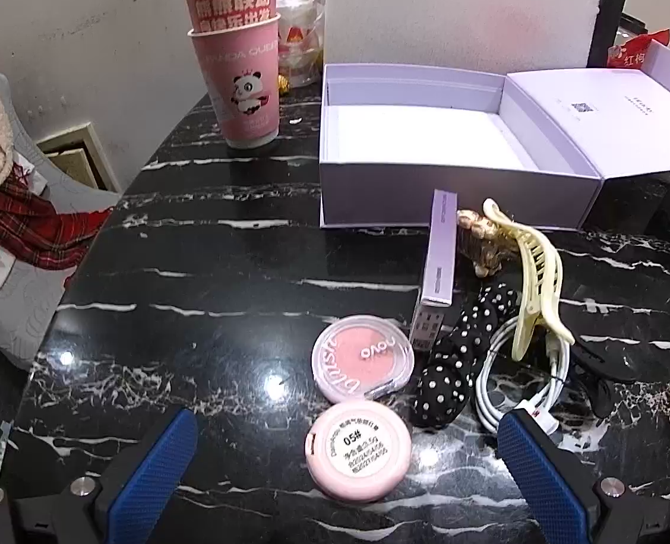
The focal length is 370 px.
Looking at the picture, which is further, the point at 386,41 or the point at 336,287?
the point at 386,41

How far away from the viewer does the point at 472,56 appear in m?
0.374

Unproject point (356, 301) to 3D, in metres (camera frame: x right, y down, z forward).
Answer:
(0.013, 0.019, 0.228)

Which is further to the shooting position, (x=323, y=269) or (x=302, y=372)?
(x=323, y=269)

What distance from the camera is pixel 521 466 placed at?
0.084m

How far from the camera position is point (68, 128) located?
28.55 inches

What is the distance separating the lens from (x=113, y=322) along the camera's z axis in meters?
0.225

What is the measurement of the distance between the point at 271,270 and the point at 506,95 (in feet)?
1.164

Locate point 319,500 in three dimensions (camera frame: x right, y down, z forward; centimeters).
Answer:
(-0.8, 11.0, 15.2)

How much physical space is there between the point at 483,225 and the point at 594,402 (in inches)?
5.01

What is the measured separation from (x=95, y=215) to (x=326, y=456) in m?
0.850

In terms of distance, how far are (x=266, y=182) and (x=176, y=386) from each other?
19.5 cm

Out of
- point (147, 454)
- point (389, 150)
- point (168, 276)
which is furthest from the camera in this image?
point (389, 150)

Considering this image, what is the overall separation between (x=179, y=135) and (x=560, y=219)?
42.1 cm

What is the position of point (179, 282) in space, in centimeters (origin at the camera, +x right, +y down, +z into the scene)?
(-11.2, 0.6, 24.5)

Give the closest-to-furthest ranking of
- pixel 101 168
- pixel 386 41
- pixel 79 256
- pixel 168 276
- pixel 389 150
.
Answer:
pixel 168 276 < pixel 389 150 < pixel 386 41 < pixel 79 256 < pixel 101 168

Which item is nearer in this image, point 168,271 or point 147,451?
point 147,451

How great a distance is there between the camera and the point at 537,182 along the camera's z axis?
23.3cm

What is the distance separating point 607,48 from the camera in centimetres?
30.4

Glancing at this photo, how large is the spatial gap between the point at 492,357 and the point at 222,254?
196mm

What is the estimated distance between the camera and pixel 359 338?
20.1 cm

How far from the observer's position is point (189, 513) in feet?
0.478

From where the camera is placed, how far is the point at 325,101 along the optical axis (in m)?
0.315
